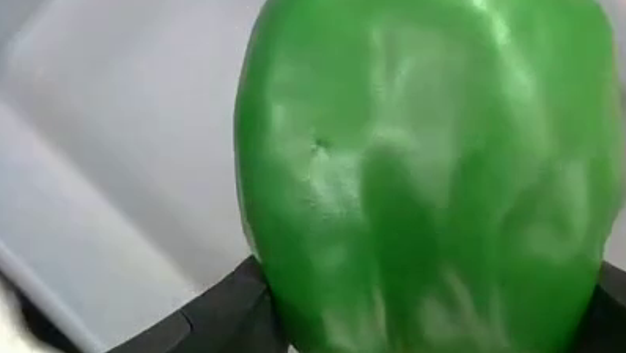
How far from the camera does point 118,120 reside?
0.756ft

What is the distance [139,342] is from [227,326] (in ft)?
0.04

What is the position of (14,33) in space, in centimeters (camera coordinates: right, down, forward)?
(-12.5, -6.0, 23.7)

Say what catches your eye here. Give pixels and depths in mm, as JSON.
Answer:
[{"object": "green pepper", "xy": [433, 158], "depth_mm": 74}]

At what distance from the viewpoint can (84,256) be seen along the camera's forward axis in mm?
189

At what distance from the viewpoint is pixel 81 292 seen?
170 mm

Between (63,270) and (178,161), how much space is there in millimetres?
66

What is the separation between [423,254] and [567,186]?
24 millimetres

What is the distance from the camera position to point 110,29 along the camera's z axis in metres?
0.23

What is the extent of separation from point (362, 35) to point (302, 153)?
0.78 inches

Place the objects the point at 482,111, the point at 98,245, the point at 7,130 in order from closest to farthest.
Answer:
the point at 482,111 → the point at 98,245 → the point at 7,130

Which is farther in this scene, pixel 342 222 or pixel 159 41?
pixel 159 41

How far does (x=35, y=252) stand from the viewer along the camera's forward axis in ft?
0.56

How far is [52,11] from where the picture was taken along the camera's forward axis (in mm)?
239

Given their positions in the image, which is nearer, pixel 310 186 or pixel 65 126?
pixel 310 186

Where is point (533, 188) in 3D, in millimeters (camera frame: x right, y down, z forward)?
(32, 2, 71)

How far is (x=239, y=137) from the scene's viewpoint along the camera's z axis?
0.09 metres

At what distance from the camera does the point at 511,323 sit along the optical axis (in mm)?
76
